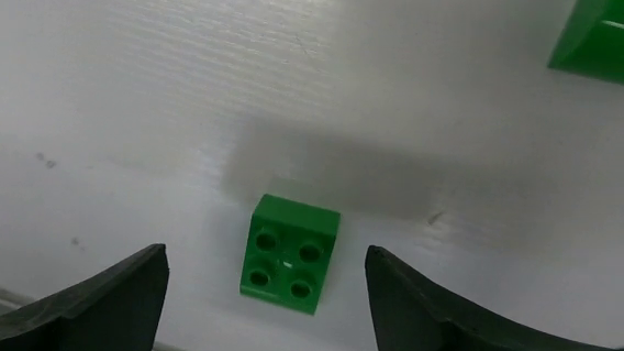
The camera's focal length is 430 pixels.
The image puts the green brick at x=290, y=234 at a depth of 16cm.
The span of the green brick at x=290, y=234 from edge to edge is 3cm.
